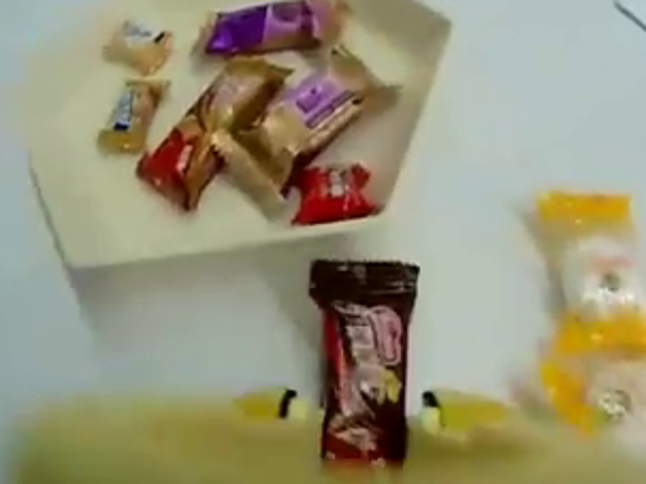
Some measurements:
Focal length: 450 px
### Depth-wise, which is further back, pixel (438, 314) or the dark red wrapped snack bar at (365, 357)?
Pixel (438, 314)

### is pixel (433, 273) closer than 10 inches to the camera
Yes

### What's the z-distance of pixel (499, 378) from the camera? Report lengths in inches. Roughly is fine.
6 inches

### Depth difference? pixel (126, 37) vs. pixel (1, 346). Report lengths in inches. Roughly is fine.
2 inches

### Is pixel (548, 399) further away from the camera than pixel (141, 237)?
No

